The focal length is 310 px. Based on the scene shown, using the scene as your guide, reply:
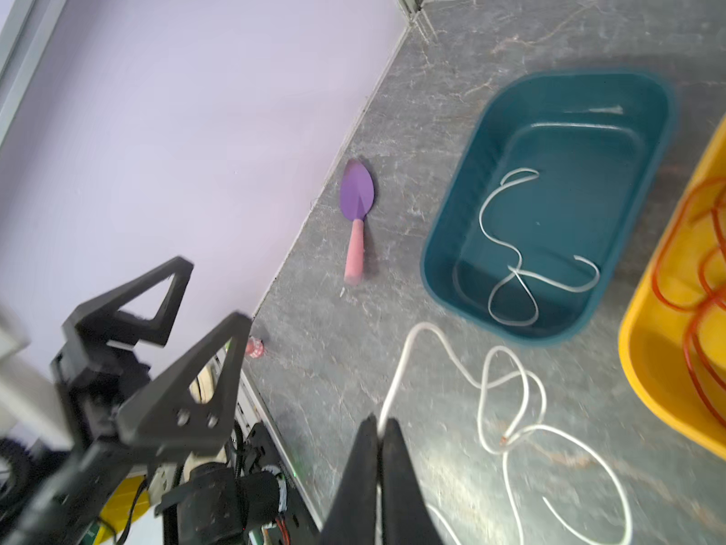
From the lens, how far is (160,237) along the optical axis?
0.501m

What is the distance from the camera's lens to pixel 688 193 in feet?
0.668

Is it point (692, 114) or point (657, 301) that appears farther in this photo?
point (692, 114)

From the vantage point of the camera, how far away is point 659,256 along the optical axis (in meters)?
0.205

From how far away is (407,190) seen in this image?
45.3 cm

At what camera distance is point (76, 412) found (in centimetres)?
19.8

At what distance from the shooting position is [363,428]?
0.289 ft

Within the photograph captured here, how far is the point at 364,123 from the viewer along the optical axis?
551mm

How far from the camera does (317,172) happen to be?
0.600m

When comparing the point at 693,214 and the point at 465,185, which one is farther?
the point at 465,185

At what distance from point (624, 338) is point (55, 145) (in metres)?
0.623

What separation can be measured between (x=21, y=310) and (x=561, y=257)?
692mm

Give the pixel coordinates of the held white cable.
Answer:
[486,377]

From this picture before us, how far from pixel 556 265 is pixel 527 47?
283mm

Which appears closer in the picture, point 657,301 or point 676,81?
point 657,301

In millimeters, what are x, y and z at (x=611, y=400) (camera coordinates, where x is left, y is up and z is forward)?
(-215, -104, 256)

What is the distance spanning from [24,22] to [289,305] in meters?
0.436

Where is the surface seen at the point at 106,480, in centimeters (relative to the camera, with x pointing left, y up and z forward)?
(16.2, -12.3, 20.6)

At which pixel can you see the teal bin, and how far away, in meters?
[450,236], 0.351 meters
